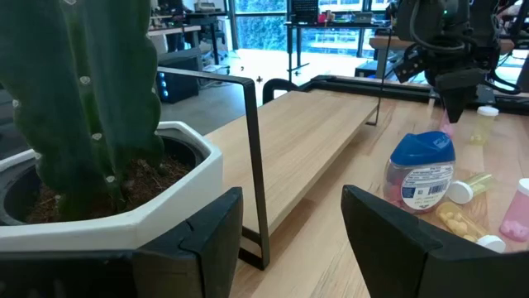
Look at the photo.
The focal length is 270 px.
The gripper is lined up with the cactus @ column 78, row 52 once it moves 8.9 cm to the left and 5.6 cm up.
The side offset from the fingertips to the yellow bottle @ column 456, row 219 works out to 19.6 cm to the right.
The gripper, to aim squarely at the pink bottle @ column 515, row 224, must move in the image down.
The lateral correction needed for the pink bottle @ column 515, row 224 is to the right.
